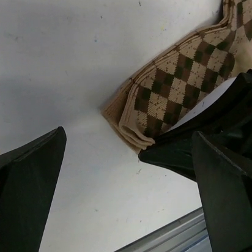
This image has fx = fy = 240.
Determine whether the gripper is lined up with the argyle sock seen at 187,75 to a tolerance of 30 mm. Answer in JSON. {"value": false}
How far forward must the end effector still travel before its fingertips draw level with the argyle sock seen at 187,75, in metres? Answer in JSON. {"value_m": 0.094}
